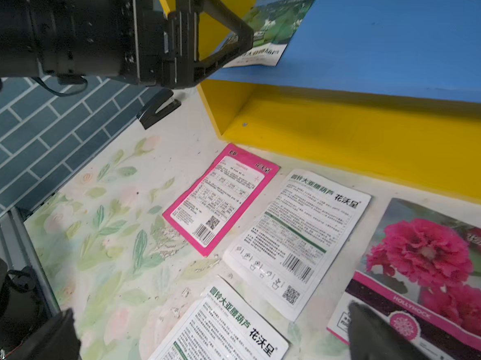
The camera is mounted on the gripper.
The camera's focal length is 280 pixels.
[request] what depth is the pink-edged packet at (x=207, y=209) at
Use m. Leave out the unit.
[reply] 0.434
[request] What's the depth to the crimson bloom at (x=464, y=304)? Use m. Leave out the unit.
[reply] 0.260
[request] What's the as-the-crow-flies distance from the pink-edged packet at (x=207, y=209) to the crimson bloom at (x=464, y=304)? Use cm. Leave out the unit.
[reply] 30.2
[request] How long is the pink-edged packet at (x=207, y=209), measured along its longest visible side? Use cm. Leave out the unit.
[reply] 17.2
